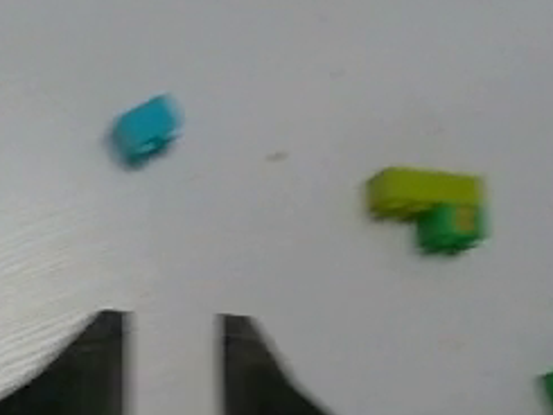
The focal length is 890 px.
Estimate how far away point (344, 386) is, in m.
0.504
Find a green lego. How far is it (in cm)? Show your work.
Location: (450, 226)
Opposite edges: (416, 228), (481, 228)
Size in pixels = 481 − 416 = 65 px
Actual size ≈ 3.8 cm
Distance = focal length × actual size ÷ size in pixels = 890 × 3.8 ÷ 65 = 52.0 cm
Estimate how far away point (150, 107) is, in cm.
47.9
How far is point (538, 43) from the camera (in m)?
0.612
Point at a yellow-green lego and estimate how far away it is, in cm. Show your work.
Location: (398, 192)
Opposite edges: (366, 192), (484, 192)
Size in pixels = 484 − 366 = 118 px
Actual size ≈ 7.0 cm
Distance = focal length × actual size ÷ size in pixels = 890 × 7.0 ÷ 118 = 52.8 cm
